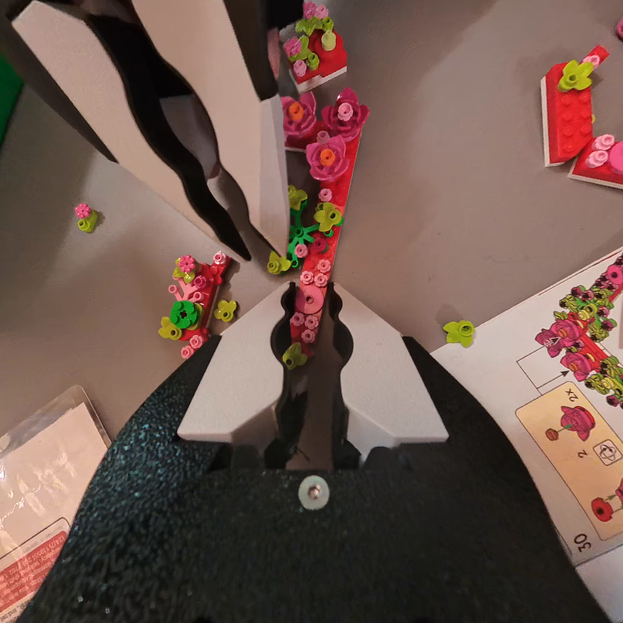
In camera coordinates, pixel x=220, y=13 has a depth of 7cm.
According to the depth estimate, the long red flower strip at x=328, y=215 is 14cm from the camera.
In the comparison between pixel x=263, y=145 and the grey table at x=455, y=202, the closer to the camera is pixel x=263, y=145.
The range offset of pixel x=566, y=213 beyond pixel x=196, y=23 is 7cm.
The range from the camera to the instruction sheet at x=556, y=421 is 13cm.
